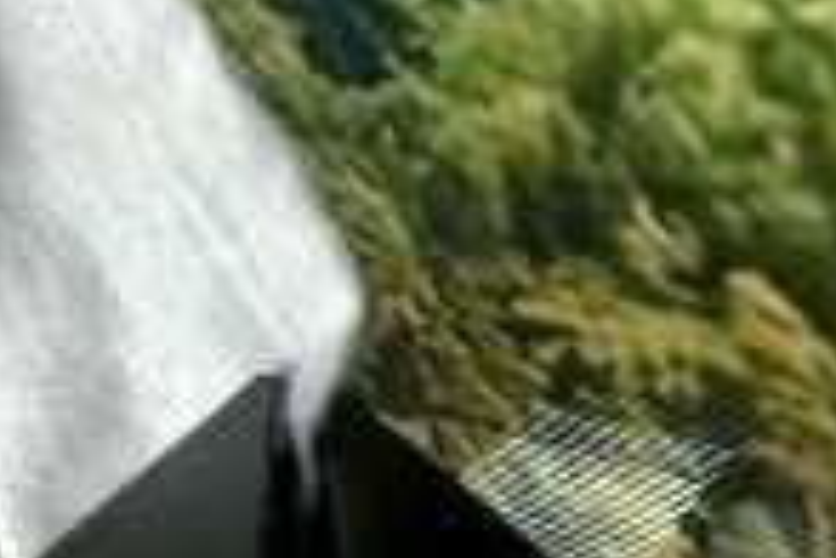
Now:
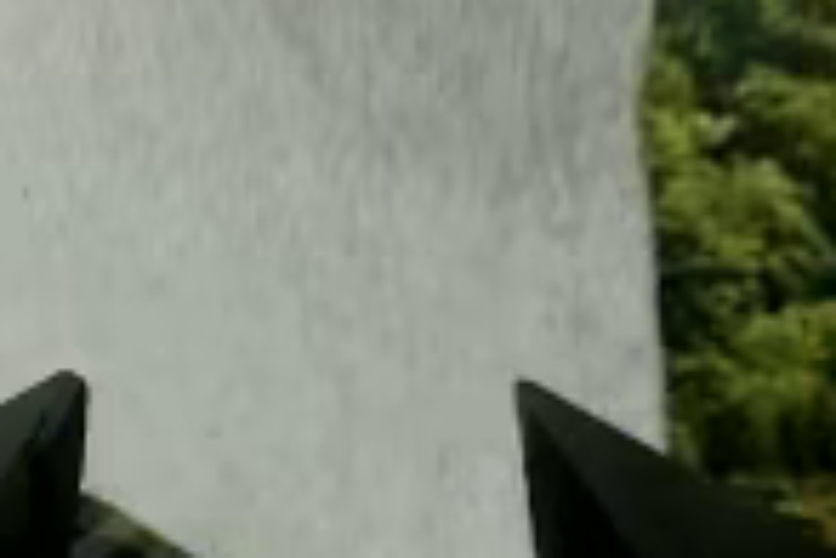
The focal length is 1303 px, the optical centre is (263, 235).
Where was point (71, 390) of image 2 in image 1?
on the gripper
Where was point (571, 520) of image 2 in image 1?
on the gripper
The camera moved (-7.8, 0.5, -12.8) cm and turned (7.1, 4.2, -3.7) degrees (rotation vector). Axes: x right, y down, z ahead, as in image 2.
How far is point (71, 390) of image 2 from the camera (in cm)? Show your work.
In image 1: it moves with the camera, so can't triangulate
Depth by eye ~ 15.8 cm
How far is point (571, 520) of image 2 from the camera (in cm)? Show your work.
In image 1: it moves with the camera, so can't triangulate
Depth by eye ~ 14.1 cm
